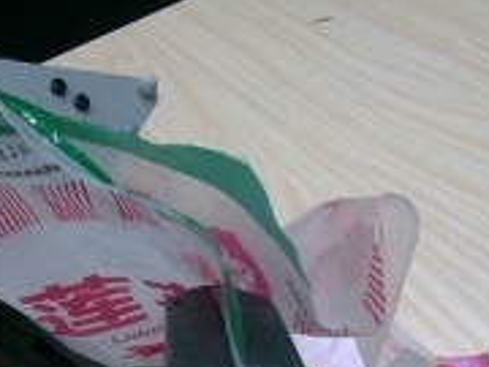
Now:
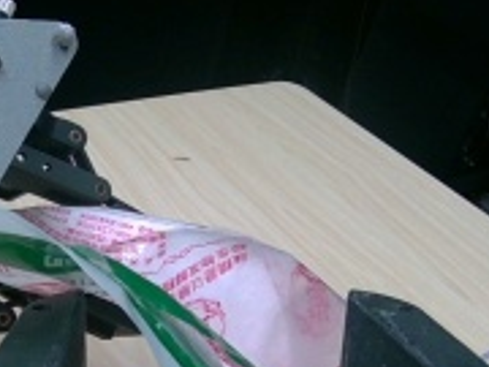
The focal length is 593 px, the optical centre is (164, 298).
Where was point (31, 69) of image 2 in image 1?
moved
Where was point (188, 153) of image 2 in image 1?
[328, 11]
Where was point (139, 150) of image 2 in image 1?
[268, 25]
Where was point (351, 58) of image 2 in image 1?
out of view
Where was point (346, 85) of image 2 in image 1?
out of view
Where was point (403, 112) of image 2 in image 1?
out of view
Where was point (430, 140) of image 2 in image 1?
out of view
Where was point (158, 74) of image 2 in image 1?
out of view
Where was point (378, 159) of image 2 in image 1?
out of view
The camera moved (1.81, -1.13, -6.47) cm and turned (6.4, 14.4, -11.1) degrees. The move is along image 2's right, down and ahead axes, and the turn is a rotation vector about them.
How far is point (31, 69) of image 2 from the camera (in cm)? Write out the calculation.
Match in image 1: it moved, so can't triangulate
Depth by eye ≈ 15.5 cm
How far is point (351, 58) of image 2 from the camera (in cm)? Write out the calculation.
Match in image 1: out of view, so can't triangulate
Depth by eye ≈ 150.2 cm
